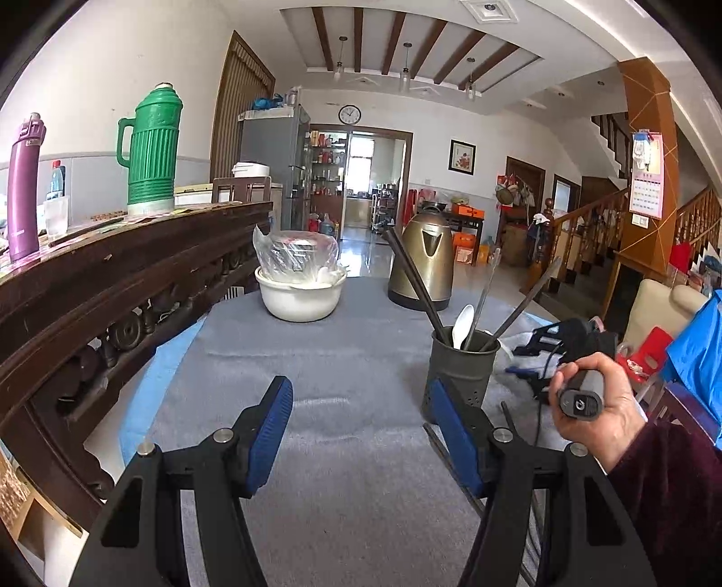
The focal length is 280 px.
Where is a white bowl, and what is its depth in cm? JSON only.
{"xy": [292, 304], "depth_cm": 48.5}
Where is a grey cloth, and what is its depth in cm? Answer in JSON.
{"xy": [359, 502], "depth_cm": 20.4}
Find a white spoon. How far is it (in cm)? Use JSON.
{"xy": [462, 324], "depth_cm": 31.3}
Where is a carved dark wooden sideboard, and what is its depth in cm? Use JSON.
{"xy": [141, 267], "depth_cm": 31.6}
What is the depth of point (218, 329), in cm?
44.5
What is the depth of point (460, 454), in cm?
8.3
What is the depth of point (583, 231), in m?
2.492
